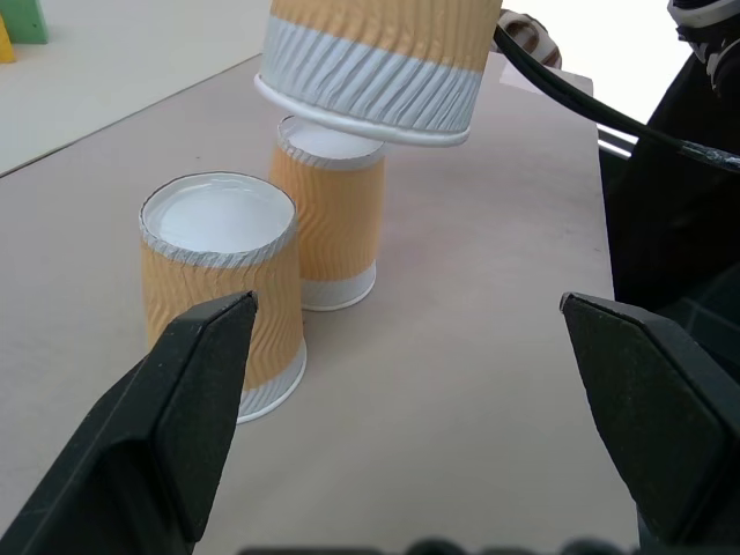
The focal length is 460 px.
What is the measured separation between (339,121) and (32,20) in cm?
47.9

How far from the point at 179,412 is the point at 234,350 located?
0.079 ft

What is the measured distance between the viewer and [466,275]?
0.938 feet

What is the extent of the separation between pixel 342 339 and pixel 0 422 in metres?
0.14

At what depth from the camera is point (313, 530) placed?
0.533ft

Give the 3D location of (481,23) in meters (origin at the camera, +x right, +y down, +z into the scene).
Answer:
(0.031, -0.072, 0.127)

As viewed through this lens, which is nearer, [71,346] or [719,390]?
[719,390]

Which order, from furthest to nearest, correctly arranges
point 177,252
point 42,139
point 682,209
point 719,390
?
point 682,209
point 42,139
point 177,252
point 719,390

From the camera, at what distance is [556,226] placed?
1.138 ft

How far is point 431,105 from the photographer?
0.13 meters

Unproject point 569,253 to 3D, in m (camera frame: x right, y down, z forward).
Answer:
(0.141, -0.019, 0.321)

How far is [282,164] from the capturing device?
200 mm

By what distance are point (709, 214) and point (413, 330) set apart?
90.4 cm

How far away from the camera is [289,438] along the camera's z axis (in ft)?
0.62

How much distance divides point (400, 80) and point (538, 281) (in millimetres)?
203

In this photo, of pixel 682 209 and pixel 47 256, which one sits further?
pixel 682 209

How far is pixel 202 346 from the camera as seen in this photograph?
7.3 cm

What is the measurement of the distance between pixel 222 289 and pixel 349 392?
0.09 metres

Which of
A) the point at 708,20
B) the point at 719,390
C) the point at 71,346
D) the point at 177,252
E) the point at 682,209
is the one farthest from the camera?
the point at 682,209

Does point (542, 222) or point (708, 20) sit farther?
point (542, 222)

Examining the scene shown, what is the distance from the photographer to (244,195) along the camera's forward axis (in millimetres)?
167

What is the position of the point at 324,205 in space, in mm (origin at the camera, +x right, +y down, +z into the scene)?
(-20, -33, 203)

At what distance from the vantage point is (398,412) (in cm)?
20.7
